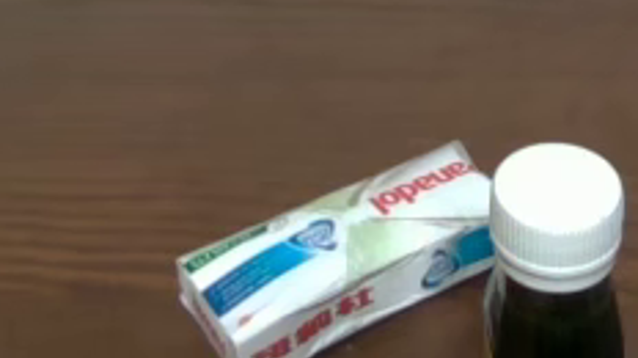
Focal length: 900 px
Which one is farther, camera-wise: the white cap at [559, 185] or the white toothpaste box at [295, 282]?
The white toothpaste box, by depth.
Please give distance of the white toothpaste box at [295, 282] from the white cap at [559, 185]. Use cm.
I'd say 12.0 cm.
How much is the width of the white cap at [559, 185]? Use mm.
Around 28 mm, I'd say.
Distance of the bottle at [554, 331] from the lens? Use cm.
I'd say 20.0 cm.
